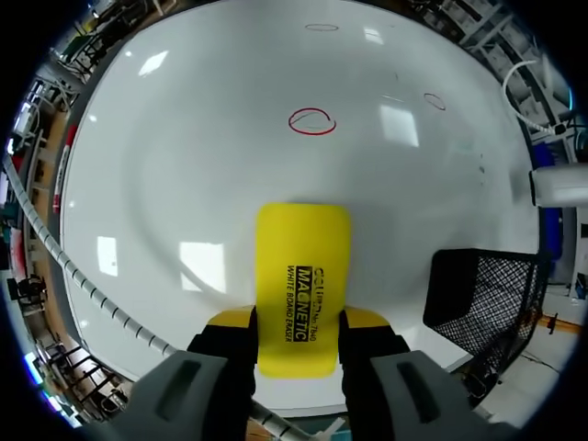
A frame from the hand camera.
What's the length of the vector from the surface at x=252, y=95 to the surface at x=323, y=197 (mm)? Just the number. 104
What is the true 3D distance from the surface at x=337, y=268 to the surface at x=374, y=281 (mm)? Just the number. 58
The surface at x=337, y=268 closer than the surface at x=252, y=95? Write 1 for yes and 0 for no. 1
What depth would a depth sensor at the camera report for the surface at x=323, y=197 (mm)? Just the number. 131
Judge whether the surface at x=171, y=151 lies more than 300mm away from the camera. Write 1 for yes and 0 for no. 0
